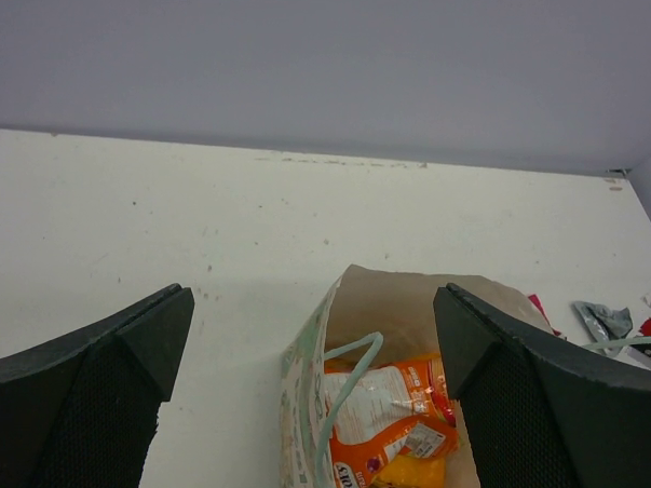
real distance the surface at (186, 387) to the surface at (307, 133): 0.392m
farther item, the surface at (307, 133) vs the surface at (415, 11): the surface at (307, 133)
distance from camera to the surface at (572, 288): 0.653m
